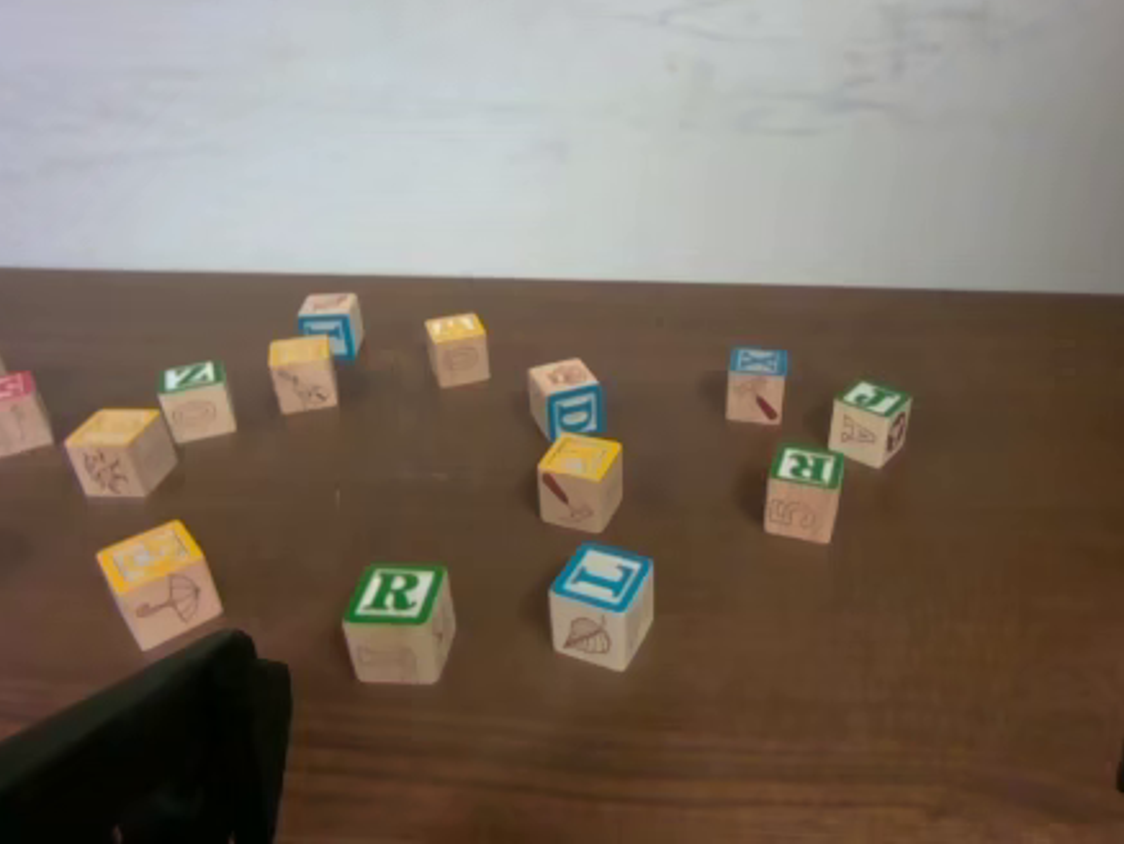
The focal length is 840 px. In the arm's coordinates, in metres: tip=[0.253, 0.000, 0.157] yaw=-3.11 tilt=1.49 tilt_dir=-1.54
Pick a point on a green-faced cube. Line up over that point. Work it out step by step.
Green-faced cube: pixel (402, 613)
Where the gripper would land: below the picture
Gap right in the picture ≈ -0.095 m
Gap up in the picture ≈ 0.150 m
Picture right, in the arm's axes = (cos(yaw), sin(yaw)) = (cos(-3.11), sin(-3.11)) = (-1.000, -0.032)
Picture up, in the arm's axes = (-sin(yaw), cos(yaw)) = (0.032, -1.000)
Move = gap right * picture right + gap up * picture up = -0.095 * (-1.000, -0.032) + 0.150 * (0.032, -1.000) = (0.100, -0.147) m
Goal = tip + move = (0.253, 0.000) + (0.100, -0.147) = (0.353, -0.147) m
Length of the move = sqrt(0.100^2 + (-0.147)^2) = 0.178 m
Lined up already (within 0.02 m)? 0.178 >= 0.02, so no
